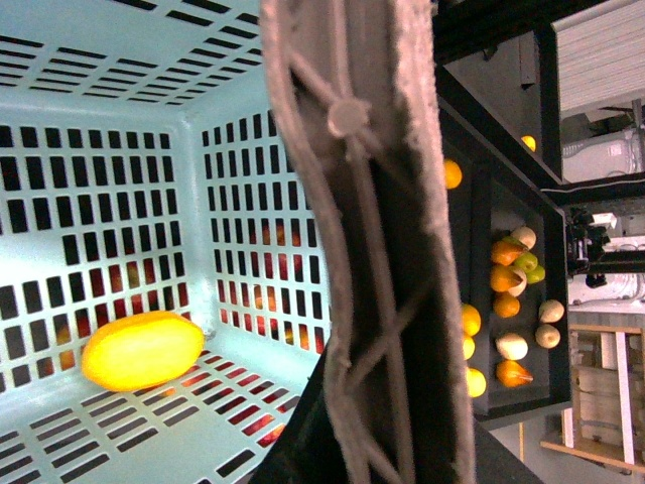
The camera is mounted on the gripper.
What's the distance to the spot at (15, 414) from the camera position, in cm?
25.6 cm

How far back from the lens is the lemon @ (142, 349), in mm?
276 mm

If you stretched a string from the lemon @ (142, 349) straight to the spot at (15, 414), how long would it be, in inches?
3.3 in

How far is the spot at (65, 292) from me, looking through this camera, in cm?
27.5 cm

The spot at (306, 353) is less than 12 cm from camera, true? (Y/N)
N

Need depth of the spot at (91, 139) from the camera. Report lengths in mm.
280 mm

